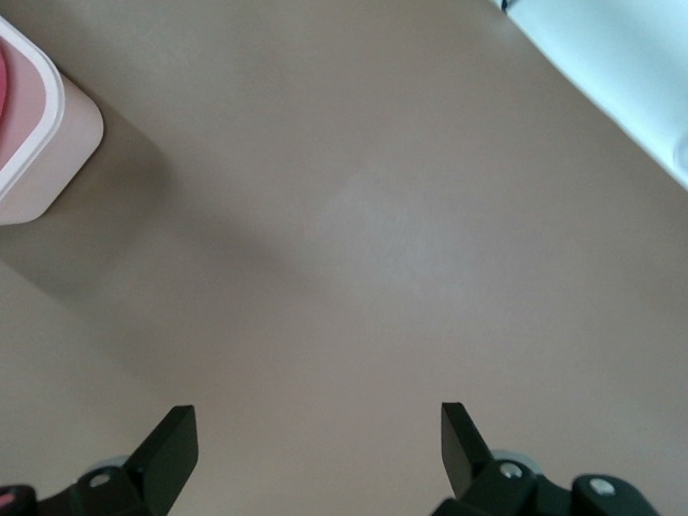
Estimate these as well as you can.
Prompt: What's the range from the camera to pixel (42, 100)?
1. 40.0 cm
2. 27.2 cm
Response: 1.

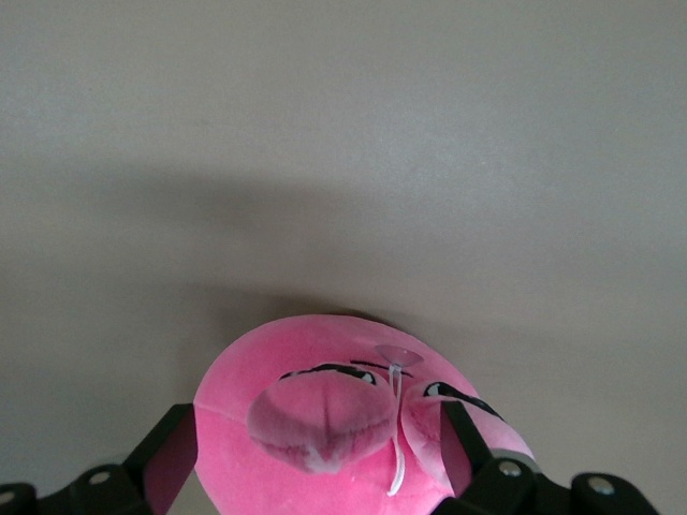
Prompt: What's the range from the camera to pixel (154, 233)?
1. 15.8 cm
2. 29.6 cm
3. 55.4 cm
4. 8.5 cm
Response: 2.

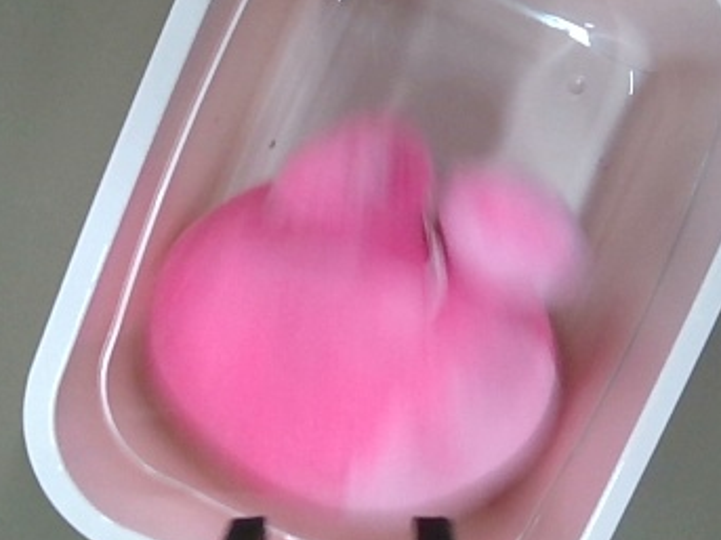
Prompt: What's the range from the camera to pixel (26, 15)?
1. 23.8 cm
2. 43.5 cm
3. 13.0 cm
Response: 2.

